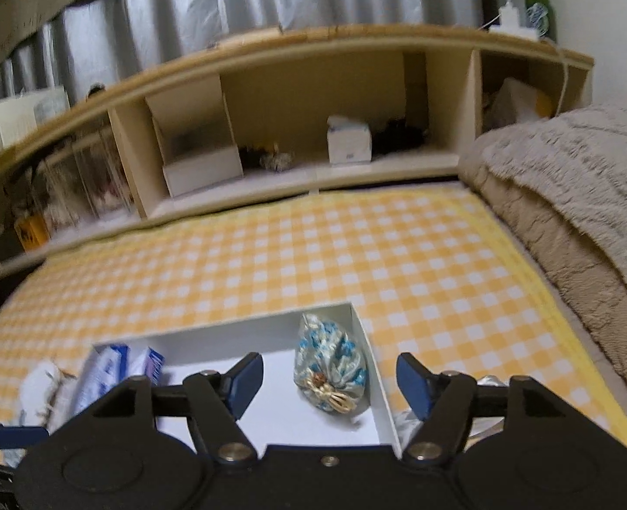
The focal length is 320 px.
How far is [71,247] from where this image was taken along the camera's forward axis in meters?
0.635

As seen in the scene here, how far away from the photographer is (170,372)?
32.4cm

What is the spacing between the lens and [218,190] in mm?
664

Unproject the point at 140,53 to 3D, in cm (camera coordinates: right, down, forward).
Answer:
(-49.3, -57.5, 69.2)

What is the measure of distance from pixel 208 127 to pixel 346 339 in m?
0.644

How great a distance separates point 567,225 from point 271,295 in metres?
0.394

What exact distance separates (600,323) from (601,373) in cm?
5.9

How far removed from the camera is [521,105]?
24.12 inches

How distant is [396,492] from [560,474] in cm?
3.2

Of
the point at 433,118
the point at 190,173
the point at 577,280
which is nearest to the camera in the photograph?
the point at 577,280

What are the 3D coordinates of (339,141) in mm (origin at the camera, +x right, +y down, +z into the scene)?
(52, -238, 646)

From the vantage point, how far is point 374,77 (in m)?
0.730

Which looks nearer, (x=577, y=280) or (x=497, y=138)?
(x=577, y=280)

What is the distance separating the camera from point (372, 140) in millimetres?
705

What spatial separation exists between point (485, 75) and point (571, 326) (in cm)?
70.2

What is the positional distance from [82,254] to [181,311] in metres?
0.400

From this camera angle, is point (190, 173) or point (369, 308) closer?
point (369, 308)

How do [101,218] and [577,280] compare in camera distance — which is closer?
[577,280]

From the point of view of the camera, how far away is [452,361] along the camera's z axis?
0.962 feet

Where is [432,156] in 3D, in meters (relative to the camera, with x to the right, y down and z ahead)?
(0.262, -0.225, 0.671)

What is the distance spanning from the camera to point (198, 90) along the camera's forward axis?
0.597 meters

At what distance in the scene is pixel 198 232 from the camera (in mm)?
566

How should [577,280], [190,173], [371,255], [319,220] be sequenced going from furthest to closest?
[190,173]
[319,220]
[371,255]
[577,280]
